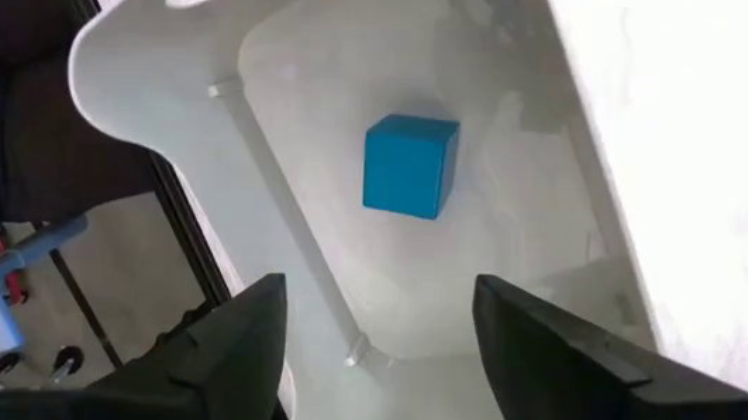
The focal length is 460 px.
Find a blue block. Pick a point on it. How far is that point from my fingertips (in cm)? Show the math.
Where the fingertips would meet: pixel (387, 294), depth: about 10.9 cm
Blue block: pixel (410, 143), depth: about 16.1 cm
Forward = object depth - fingertip depth = 16.1 - 10.9 = 5.2 cm
Right of the fingertips: about 1.3 cm
Down from the fingertips: about -4.4 cm
Total distance = sqrt(forward^2 + right^2 + down^2) = sqrt(5.2^2 + 1.3^2 + (-4.4)^2) = 6.9 cm
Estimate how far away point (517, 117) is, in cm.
17.2
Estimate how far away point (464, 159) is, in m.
0.186
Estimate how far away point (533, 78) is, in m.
0.164
